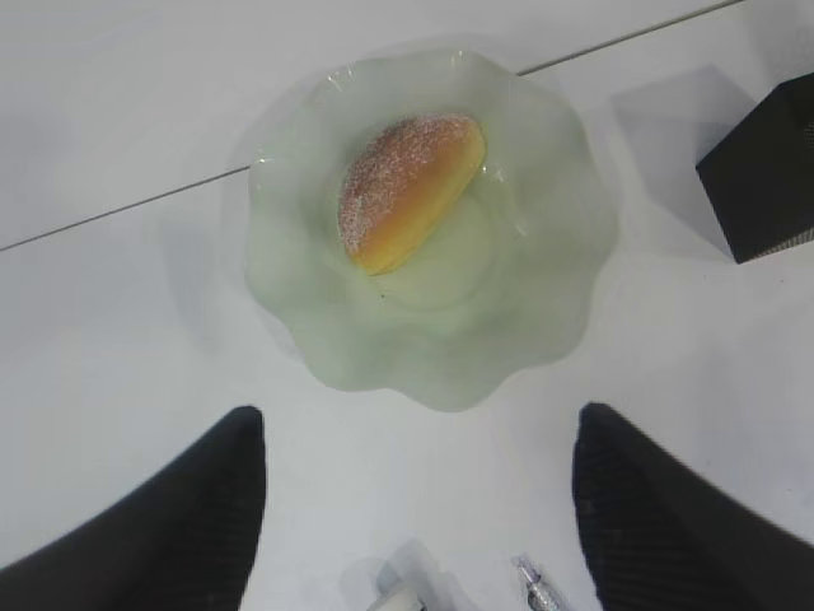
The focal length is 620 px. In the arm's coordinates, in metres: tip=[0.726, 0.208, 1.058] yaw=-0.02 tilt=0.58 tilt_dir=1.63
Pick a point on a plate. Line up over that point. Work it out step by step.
Plate: pixel (490, 302)
Going straight down, the gripper lands at: (434, 427)
Offset right in the picture ~ 0.036 m
Offset up in the picture ~ 0.080 m
Picture right, in the arm's axes = (cos(yaw), sin(yaw)) = (cos(-0.02), sin(-0.02)) = (1.000, -0.020)
Picture up, in the arm's axes = (-sin(yaw), cos(yaw)) = (0.020, 1.000)
Move = offset right * picture right + offset up * picture up = 0.036 * (1.000, -0.020) + 0.080 * (0.020, 1.000) = (0.038, 0.079) m
Goal = tip + move = (0.726, 0.208) + (0.038, 0.079) = (0.764, 0.287) m
Distance to move = sqrt(0.038**2 + 0.079**2) = 0.088 m
Already lined up (within 0.02 m)? 0.088 >= 0.02, so no
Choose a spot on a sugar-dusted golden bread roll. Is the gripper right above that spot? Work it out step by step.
Sugar-dusted golden bread roll: pixel (413, 171)
Going straight down, the gripper lands at: (434, 427)
Offset right in the picture ~ -0.011 m
Offset up in the picture ~ 0.145 m
Picture right, in the arm's axes = (cos(yaw), sin(yaw)) = (cos(-0.02), sin(-0.02)) = (1.000, -0.020)
Picture up, in the arm's axes = (-sin(yaw), cos(yaw)) = (0.020, 1.000)
Move = offset right * picture right + offset up * picture up = -0.011 * (1.000, -0.020) + 0.145 * (0.020, 1.000) = (-0.008, 0.145) m
Goal = tip + move = (0.726, 0.208) + (-0.008, 0.145) = (0.718, 0.353) m
Distance to move = sqrt((-0.008)**2 + 0.145**2) = 0.145 m
Lined up (within 0.02 m)? 0.145 >= 0.02, so no
